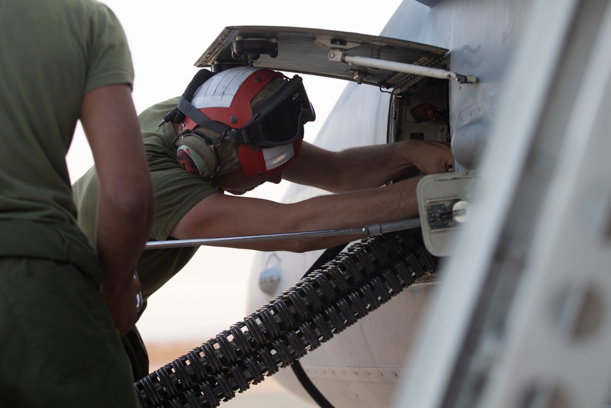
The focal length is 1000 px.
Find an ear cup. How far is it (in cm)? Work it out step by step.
Location: (197, 155)
Endpoints: (179, 134), (214, 174)
Apparent span = √((214 - 179)² + (174 - 134)²) = 53 px
Actual span ≈ 11.5 cm
Depth = focal length × actual span / apparent span = 1000 × 11.5 / 53 = 217.0 cm
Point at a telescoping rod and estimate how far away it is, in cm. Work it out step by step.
Location: (291, 235)
Endpoints: (145, 248), (418, 226)
Apparent span = √((418 - 145)² + (248 - 226)²) = 274 px
Actual span ≈ 54.7 cm
Depth = focal length × actual span / apparent span = 1000 × 54.7 / 274 = 199.6 cm
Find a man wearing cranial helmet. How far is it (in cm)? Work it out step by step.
Location: (250, 155)
Endpoints: (73, 189), (449, 155)
Apparent span = √((449 - 73)² + (189 - 155)²) = 378 px
Actual span ≈ 82.7 cm
Depth = focal length × actual span / apparent span = 1000 × 82.7 / 378 = 218.8 cm
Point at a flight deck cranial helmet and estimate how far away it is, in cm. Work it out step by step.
Location: (244, 122)
Endpoints: (175, 142), (310, 103)
Apparent span = √((310 - 175)² + (142 - 103)²) = 141 px
Actual span ≈ 30.9 cm
Depth = focal length × actual span / apparent span = 1000 × 30.9 / 141 = 219.1 cm
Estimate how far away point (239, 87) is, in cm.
218.0
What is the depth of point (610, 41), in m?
1.176
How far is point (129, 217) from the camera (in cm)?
163.6
